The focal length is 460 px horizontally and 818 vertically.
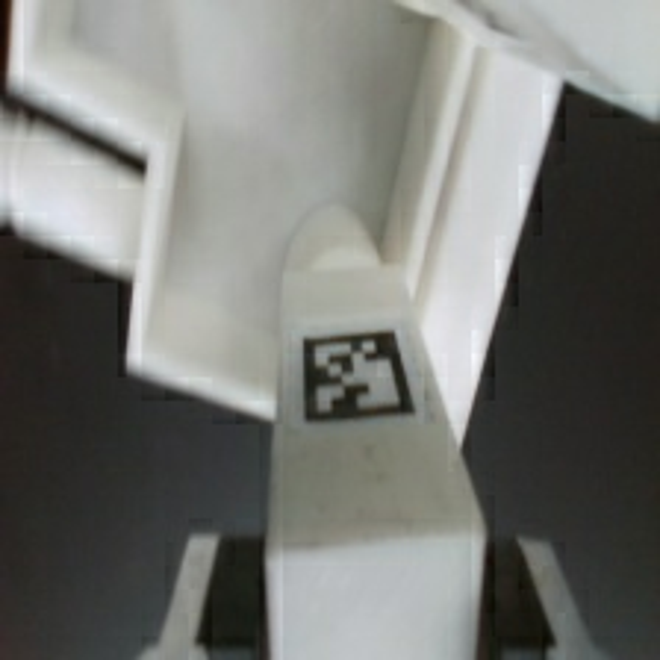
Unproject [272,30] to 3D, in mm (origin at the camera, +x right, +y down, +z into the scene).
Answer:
(-18, -47, 132)

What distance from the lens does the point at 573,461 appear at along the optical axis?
7.21 inches

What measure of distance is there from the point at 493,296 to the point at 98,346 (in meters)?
0.120

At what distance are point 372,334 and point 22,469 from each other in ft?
0.420

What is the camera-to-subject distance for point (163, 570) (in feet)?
0.552

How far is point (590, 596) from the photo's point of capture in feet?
0.658

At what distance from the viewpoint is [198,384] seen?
124 mm

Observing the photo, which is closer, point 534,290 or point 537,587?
point 537,587

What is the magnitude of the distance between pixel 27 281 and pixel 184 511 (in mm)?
64

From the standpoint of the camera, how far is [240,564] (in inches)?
3.08

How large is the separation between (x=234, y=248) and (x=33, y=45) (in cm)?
5.8

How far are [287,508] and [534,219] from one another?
12.3cm

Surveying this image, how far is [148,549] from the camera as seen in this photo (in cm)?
16.6

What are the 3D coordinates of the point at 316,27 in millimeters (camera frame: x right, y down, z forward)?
(-5, -48, 134)

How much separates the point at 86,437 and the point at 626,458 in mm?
200

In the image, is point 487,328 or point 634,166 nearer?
point 487,328

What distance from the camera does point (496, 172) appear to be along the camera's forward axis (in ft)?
0.391

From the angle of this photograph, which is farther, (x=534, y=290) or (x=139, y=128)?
(x=534, y=290)

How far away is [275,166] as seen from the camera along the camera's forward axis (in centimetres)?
14.1

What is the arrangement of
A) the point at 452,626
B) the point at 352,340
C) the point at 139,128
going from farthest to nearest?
1. the point at 139,128
2. the point at 352,340
3. the point at 452,626

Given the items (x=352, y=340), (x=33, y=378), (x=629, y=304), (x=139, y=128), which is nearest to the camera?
(x=352, y=340)

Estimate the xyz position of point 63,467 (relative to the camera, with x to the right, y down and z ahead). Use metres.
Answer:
(-0.090, 0.026, 0.154)

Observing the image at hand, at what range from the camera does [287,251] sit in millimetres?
147
